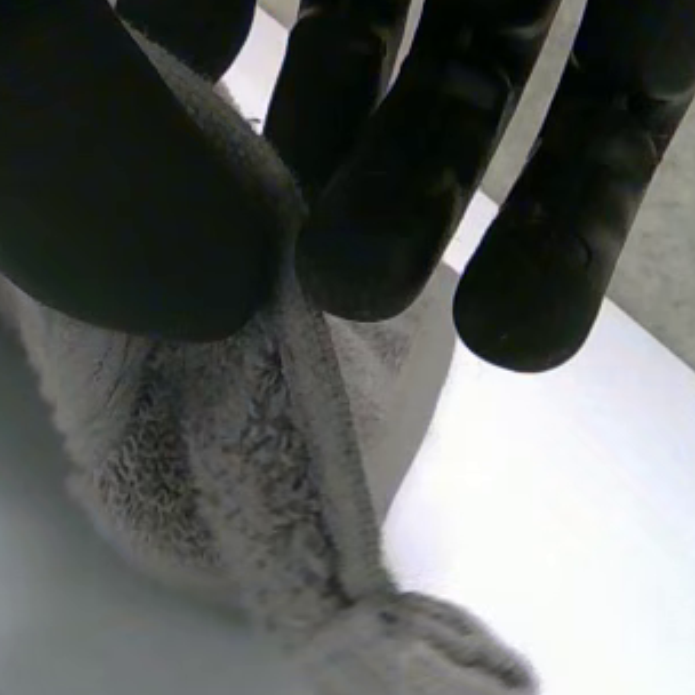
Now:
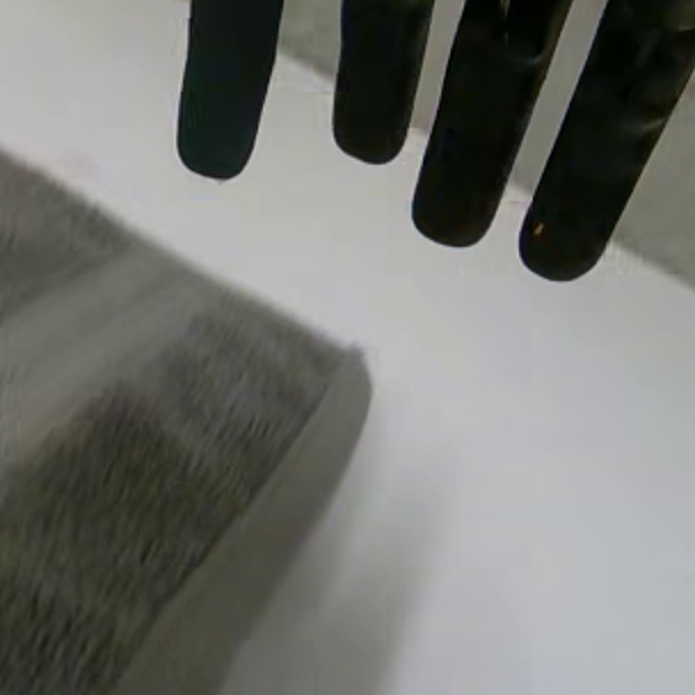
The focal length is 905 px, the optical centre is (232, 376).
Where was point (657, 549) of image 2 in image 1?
out of view
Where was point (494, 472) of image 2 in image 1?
out of view
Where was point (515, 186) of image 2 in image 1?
out of view
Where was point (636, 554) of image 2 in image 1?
out of view
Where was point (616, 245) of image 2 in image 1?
out of view
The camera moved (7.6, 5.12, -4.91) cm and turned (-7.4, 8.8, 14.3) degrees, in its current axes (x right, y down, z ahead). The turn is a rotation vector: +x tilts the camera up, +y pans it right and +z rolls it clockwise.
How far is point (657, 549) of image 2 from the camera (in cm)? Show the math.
Match in image 1: out of view, so can't triangulate
Depth by eye ~ 36.5 cm
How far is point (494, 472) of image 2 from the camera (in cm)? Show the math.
Match in image 1: out of view, so can't triangulate
Depth by eye ~ 35.8 cm
